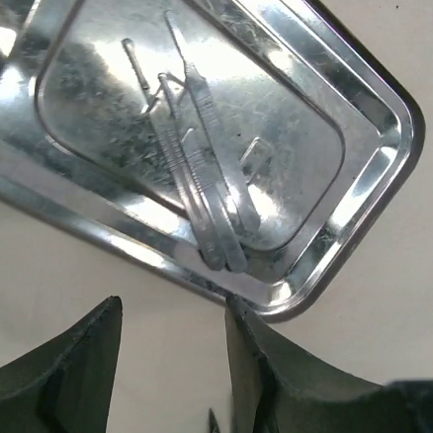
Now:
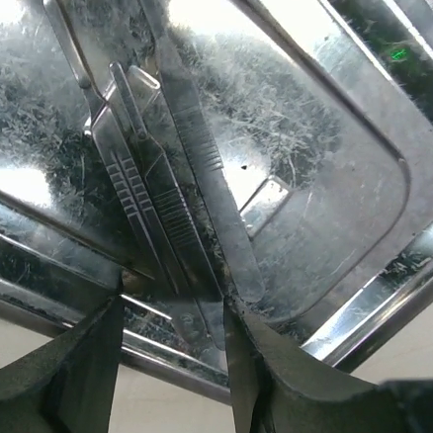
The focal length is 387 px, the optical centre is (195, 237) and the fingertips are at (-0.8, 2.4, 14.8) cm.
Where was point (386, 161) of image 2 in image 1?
[326, 127]
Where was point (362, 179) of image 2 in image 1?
[313, 140]
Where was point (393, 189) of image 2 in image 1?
[334, 146]
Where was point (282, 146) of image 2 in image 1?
[260, 120]
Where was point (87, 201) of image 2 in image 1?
[145, 161]
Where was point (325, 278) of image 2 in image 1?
[300, 212]
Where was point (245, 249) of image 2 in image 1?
[245, 191]
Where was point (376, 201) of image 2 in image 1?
[324, 155]
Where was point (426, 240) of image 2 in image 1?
[362, 181]
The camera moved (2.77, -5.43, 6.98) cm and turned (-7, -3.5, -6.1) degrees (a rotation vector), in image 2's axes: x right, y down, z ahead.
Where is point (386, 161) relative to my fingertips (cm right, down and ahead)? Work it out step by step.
Match in image 1: (326, 127)
Lens distortion: small
Corrected for the turn = (326, 127) rotated by (7, 3.5, 6.1) degrees = (374, 88)
Disparity in y = 88 - 161 = -73 px
Pixels from centre = 88 - 237 = -149 px
Depth = (focal length × move down - pixels from centre × move ahead) / disparity = (387 × (-5.43) - (-149) × 6.98) / (-73) = (-2101.41 - (-1040.02)) / (-73) = -1061.39 / (-73) = 14.5 cm
Right of the camera = (x - centre x) × depth / focal length = (386 - 195) × 14.5 / 387 = 7.2 cm
Down from the camera = (y - centre y) × depth / focal length = (161 - 237) × 14.5 / 387 = -2.8 cm
Offset = (right, down, depth) - fingertips = (7.2, -2.8, 14.5) - (-0.8, 2.4, 14.8) = (8.0, -5.2, -0.3) cm
Between the fingers? no
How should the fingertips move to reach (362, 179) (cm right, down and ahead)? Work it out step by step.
Match in image 1: (313, 140)
Lens distortion: small
Corrected for the turn = (313, 140) rotated by (7, 3.5, 6.1) degrees = (357, 101)
Disparity in y = 101 - 179 = -78 px
Pixels from centre = 101 - 237 = -136 px
Depth = (focal length × move down - pixels from centre × move ahead) / disparity = (387 × (-5.43) - (-136) × 6.98) / (-78) = (-2101.41 - (-949.28)) / (-78) = -1152.13 / (-78) = 14.8 cm
Right of the camera = (x - centre x) × depth / focal length = (362 - 195) × 14.8 / 387 = 6.4 cm
Down from the camera = (y - centre y) × depth / focal length = (179 - 237) × 14.8 / 387 = -2.2 cm
Offset = (right, down, depth) - fingertips = (6.4, -2.2, 14.8) - (-0.8, 2.4, 14.8) = (7.2, -4.6, 0.0) cm
Between the fingers? no
